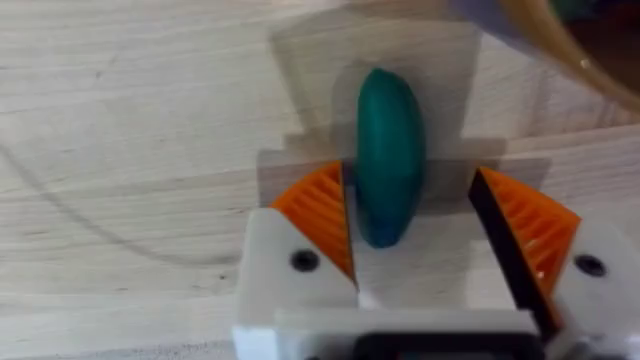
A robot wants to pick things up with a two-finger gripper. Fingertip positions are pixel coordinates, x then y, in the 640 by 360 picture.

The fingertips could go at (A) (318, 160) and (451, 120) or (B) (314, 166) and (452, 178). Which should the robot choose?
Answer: B

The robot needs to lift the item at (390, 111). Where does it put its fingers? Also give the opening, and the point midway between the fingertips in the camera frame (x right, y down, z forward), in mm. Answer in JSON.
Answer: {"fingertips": [[331, 161], [439, 150]], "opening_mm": 55, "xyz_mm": [35, -14, 185]}

